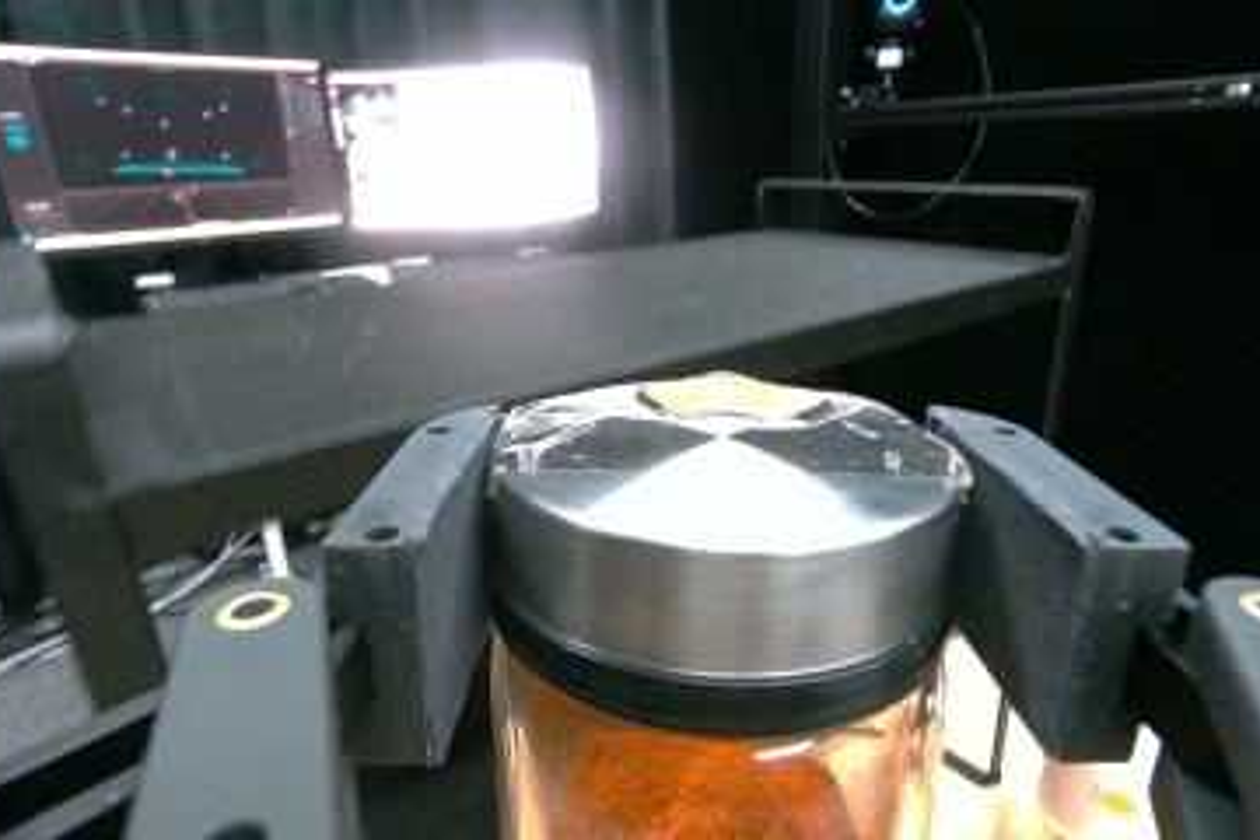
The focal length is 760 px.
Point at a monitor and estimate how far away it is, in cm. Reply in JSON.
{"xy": [159, 148], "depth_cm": 142.2}
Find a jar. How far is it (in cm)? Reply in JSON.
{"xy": [775, 586], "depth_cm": 7.7}
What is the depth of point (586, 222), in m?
2.12
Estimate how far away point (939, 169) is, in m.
1.32
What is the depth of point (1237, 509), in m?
1.05
